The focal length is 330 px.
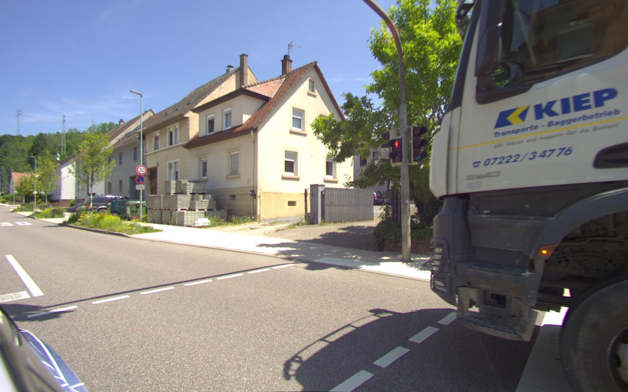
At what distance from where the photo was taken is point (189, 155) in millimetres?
23526

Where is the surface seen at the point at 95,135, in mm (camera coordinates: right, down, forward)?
(-12411, -3376, 18934)

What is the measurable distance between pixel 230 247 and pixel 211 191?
11.8m

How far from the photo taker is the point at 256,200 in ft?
59.0

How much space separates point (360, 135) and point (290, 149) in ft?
37.5

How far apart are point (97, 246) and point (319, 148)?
13.9 metres

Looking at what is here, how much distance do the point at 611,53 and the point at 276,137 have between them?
17.5 metres

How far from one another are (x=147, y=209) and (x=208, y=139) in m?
5.77

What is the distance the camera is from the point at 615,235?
2.01 meters

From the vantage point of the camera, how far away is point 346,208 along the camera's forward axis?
1592 centimetres

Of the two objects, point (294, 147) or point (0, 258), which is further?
point (294, 147)

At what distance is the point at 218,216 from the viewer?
60.6ft

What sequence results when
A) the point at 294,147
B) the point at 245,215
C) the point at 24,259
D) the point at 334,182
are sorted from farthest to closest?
the point at 334,182
the point at 294,147
the point at 245,215
the point at 24,259

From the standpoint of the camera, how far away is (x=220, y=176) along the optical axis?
2055cm

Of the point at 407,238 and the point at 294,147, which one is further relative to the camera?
the point at 294,147

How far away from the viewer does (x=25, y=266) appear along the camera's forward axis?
7.44 metres

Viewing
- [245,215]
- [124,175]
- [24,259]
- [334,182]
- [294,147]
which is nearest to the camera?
[24,259]

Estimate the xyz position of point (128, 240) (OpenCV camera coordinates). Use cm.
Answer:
(-709, 174, 1282)

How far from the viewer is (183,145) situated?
24.1 m

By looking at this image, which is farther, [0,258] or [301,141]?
[301,141]

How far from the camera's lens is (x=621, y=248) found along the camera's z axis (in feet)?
6.43

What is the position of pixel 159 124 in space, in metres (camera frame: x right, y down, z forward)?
(-12.20, -5.57, 26.64)

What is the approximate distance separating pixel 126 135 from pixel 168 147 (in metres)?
15.6
